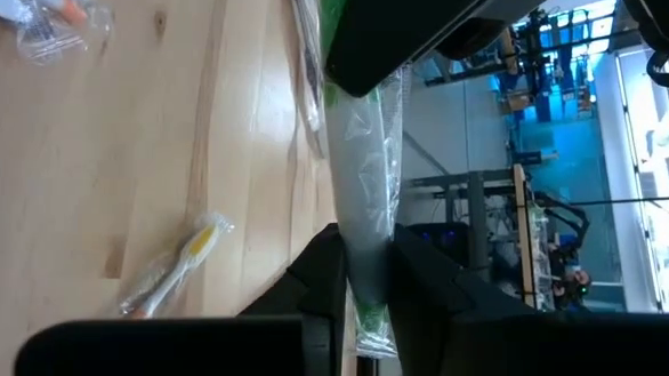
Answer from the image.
Q: distance camera the spot at (421, 244)
Options: 188 mm | 90 mm | 43 mm
A: 90 mm
Q: Is it the case that the spot at (0, 111) lies farther from the camera than the spot at (88, 289)?
Options: No | Yes
A: No
Q: Next, the distance between the spot at (88, 289) and the spot at (421, 244).
Options: 174 mm | 82 mm | 368 mm
A: 174 mm
Q: i need the depth for the spot at (96, 327)
Options: 36 mm | 16 mm | 77 mm | 8 mm
A: 36 mm
Q: The spot at (606, 221) is less than 2000 mm from camera, true?
Options: Yes | No
A: No
